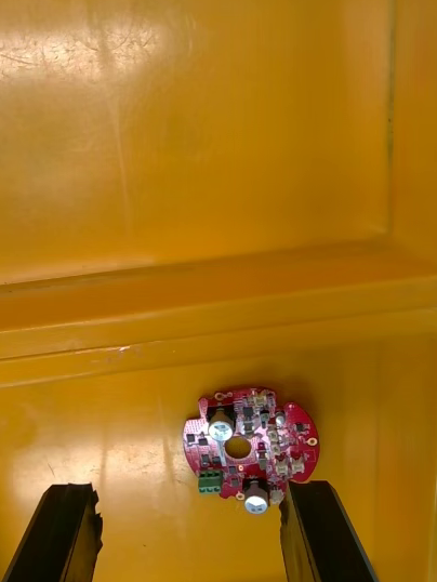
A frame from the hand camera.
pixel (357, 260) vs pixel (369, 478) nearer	Pixel (357, 260).
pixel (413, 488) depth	26 centimetres.
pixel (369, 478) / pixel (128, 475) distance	17 centimetres.
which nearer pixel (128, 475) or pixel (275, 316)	Pixel (275, 316).
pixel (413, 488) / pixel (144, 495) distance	18 centimetres.
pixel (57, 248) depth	25 centimetres.
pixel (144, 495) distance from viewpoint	30 centimetres.
